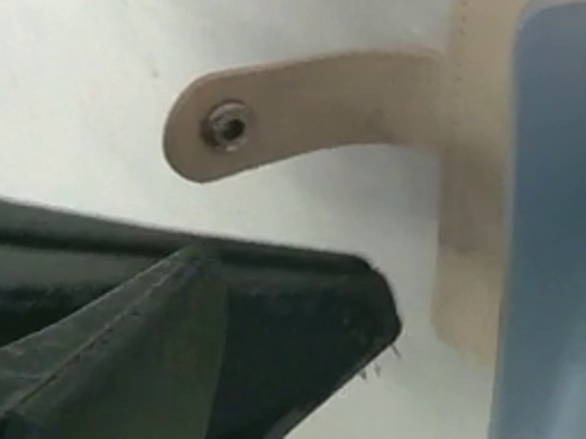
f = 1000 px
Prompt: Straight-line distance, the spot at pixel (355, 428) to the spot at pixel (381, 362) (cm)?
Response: 3.2 centimeters

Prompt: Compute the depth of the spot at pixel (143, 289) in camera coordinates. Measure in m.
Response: 0.128 meters

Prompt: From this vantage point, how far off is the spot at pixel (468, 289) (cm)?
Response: 20.6 centimeters

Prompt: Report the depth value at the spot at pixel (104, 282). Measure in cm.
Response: 15.4 centimeters

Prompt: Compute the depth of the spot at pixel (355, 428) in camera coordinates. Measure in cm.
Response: 26.7 centimeters

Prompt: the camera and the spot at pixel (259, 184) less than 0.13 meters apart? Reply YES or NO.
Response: NO

